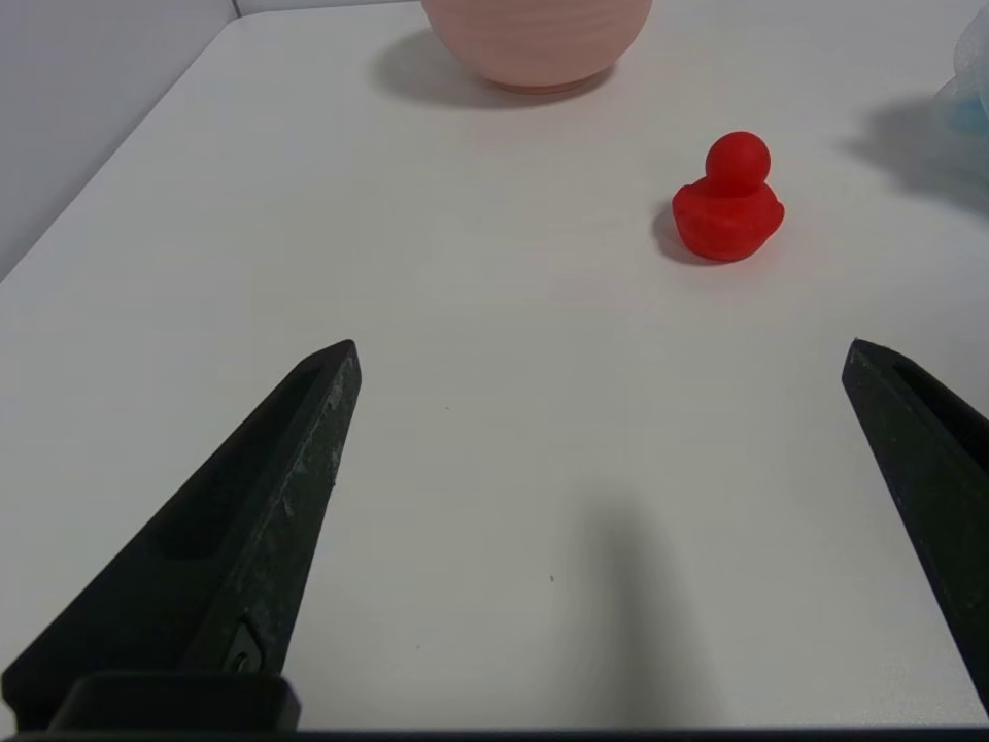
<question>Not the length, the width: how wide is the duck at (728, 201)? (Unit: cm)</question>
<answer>Probably around 4.7 cm.</answer>
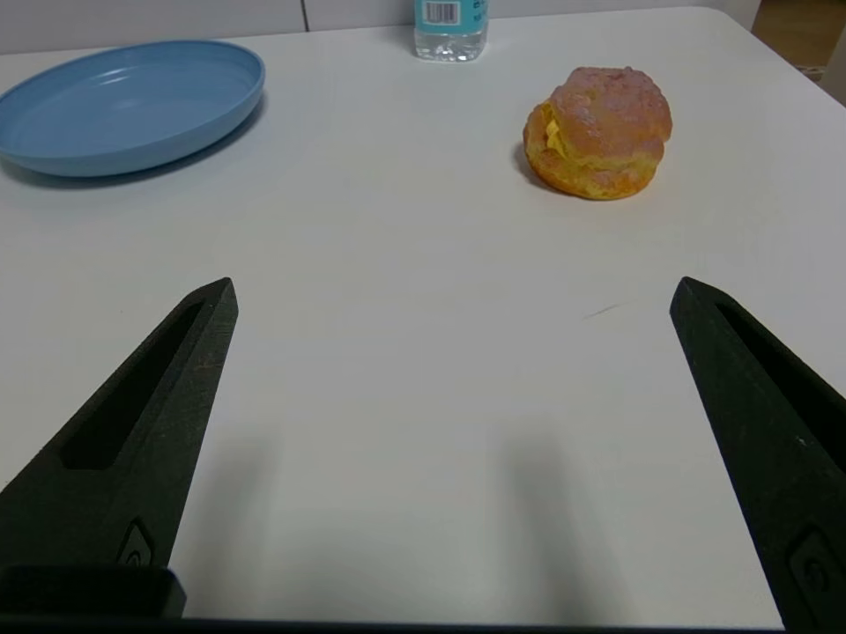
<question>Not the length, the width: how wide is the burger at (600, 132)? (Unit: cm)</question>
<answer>Probably around 7.8 cm.</answer>
